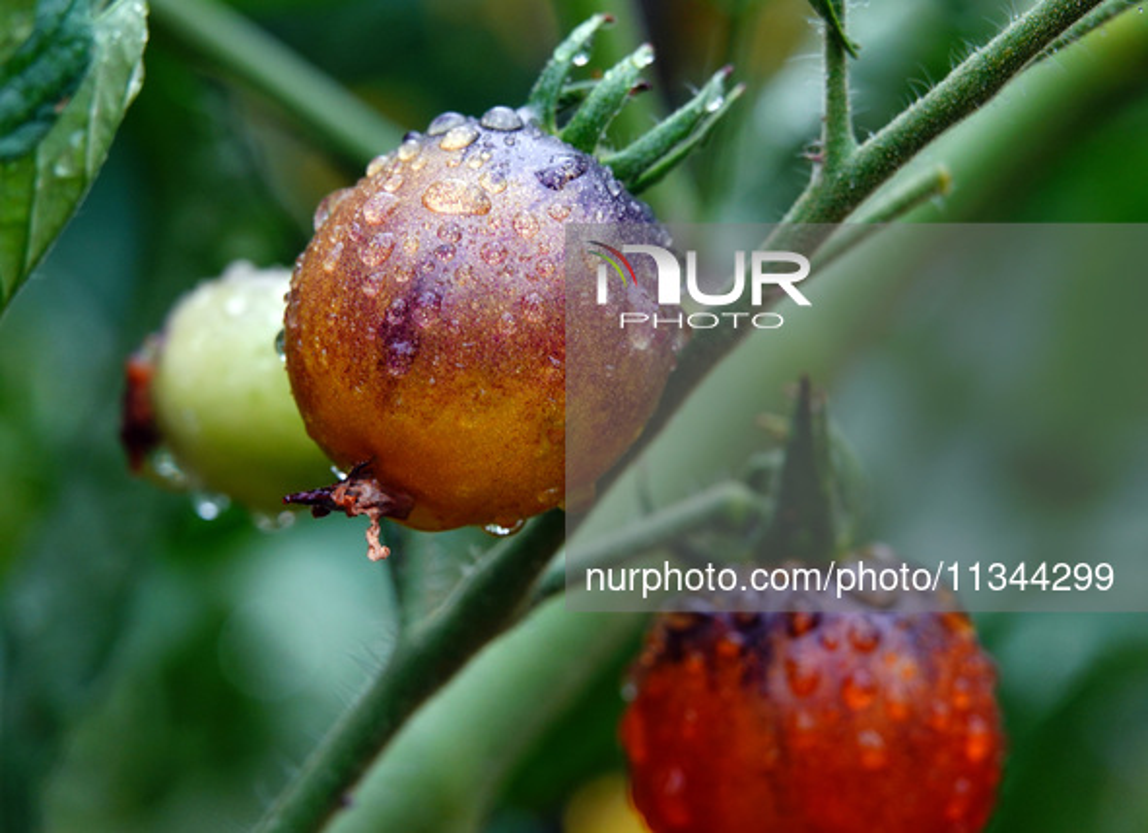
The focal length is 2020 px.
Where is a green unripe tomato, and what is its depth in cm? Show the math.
Location: (232, 393)
Opposite edges: (212, 280), (253, 509)
Apparent size = √((253 − 212)² + (509 − 280)²) = 233 px
Real size ≈ 2.1 cm
Depth = focal length × real size ÷ apparent size = 2020 × 2.1 ÷ 233 = 18.2 cm
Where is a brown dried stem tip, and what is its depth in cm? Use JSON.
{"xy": [358, 503], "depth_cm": 13.3}
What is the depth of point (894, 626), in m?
0.174
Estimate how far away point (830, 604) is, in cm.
17.7
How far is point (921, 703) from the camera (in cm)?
16.8
